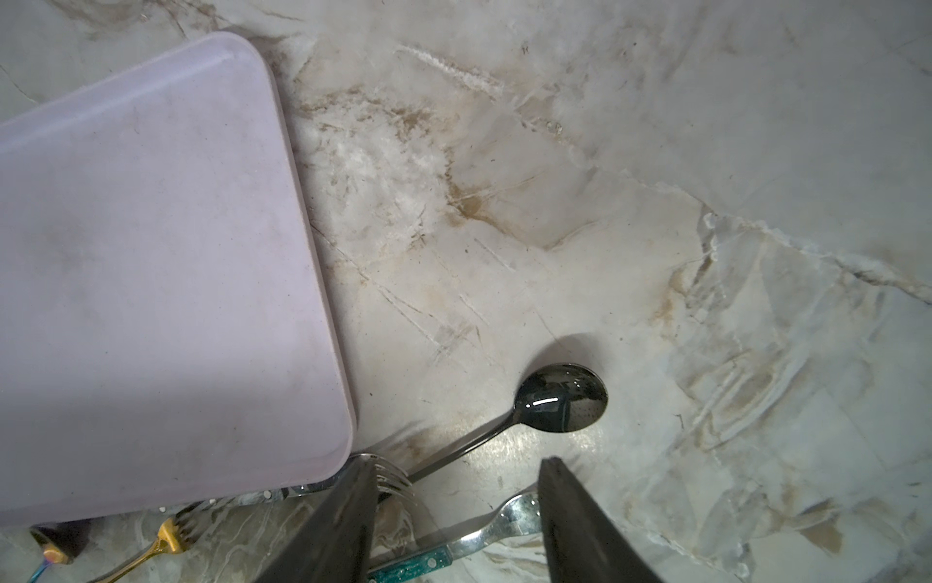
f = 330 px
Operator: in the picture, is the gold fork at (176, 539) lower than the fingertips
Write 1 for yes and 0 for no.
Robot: 1
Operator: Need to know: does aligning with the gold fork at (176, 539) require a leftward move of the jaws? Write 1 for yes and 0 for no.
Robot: 1
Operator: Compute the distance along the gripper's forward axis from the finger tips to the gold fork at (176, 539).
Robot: 7.6 centimeters
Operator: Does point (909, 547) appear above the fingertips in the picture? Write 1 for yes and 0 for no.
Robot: 0
